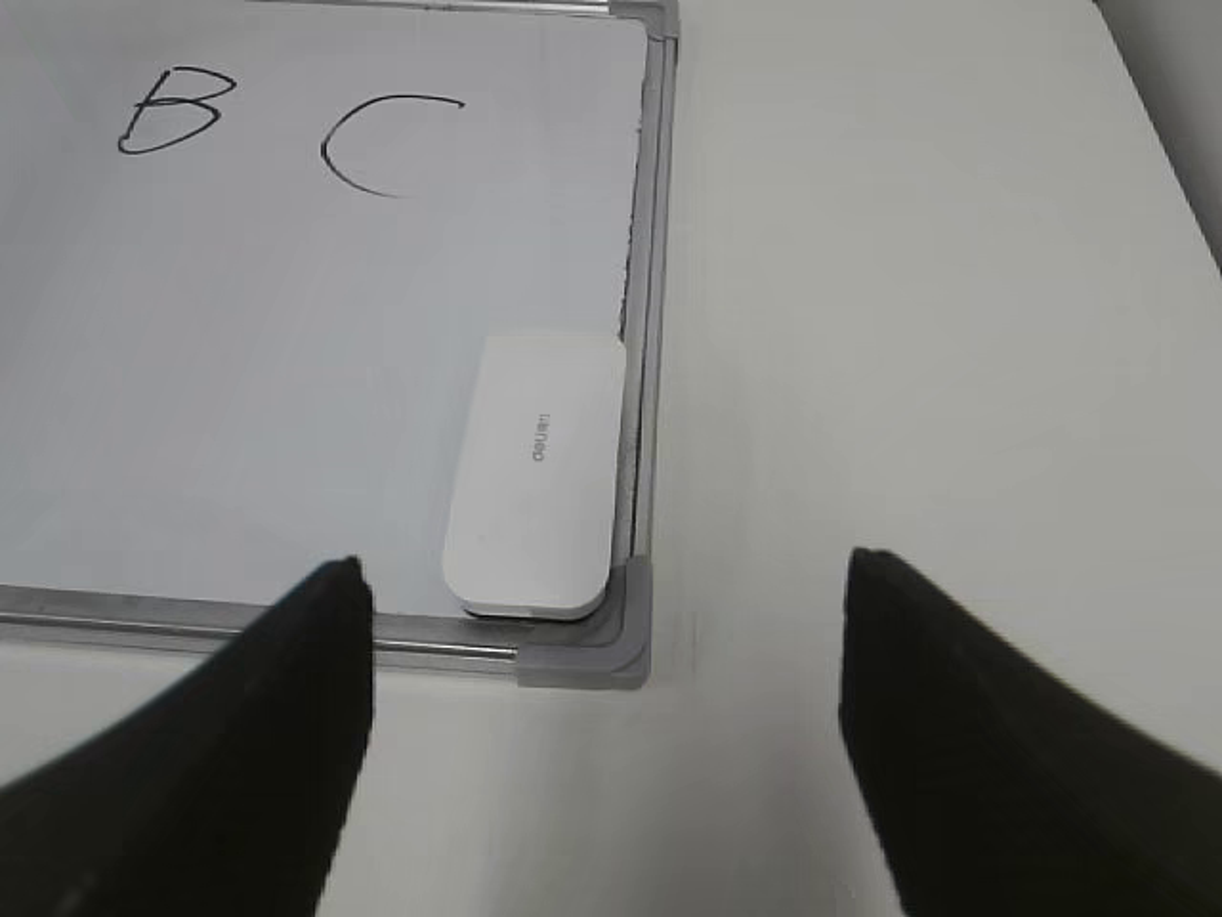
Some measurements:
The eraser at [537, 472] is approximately 6.6 centimetres in width.
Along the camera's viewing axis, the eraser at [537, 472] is 37.8 centimetres out.
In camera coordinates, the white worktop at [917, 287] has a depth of 46.8 centimetres.
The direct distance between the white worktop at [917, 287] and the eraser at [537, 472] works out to 22.1 centimetres.
